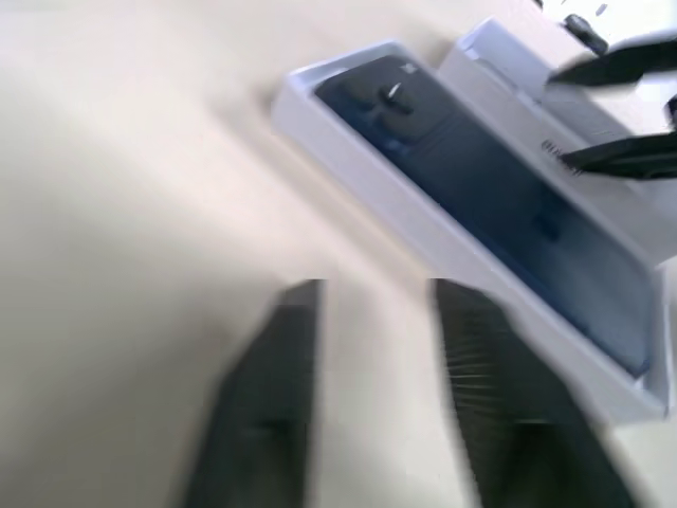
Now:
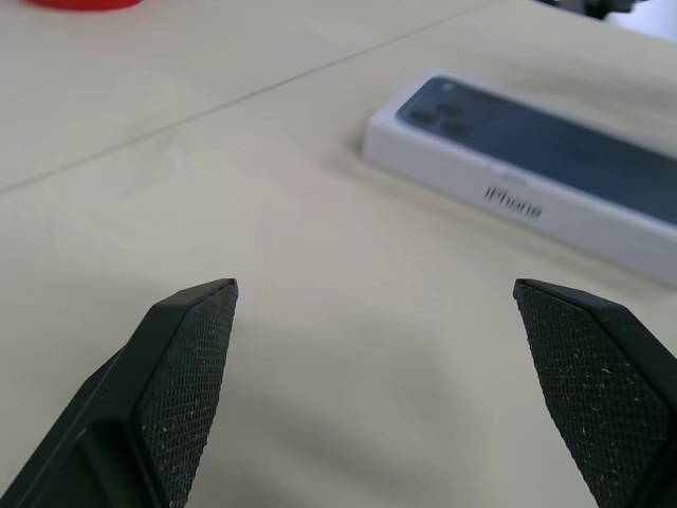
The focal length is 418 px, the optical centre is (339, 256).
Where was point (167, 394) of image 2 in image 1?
on the gripper
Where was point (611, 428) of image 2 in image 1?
on the gripper
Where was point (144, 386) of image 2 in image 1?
on the gripper
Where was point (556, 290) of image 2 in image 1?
on the gripper
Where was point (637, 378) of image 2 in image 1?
on the gripper
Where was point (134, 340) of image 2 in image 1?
on the gripper
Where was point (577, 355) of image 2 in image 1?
on the gripper
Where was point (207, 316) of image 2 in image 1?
on the gripper
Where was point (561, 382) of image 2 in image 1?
on the gripper
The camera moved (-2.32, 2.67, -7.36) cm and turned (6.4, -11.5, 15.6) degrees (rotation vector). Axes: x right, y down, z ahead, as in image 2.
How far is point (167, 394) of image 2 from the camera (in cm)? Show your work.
Match in image 1: it moves with the camera, so can't triangulate
Depth ≈ 6.3 cm
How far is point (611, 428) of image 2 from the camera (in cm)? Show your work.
Match in image 1: it moves with the camera, so can't triangulate
Depth ≈ 6.7 cm
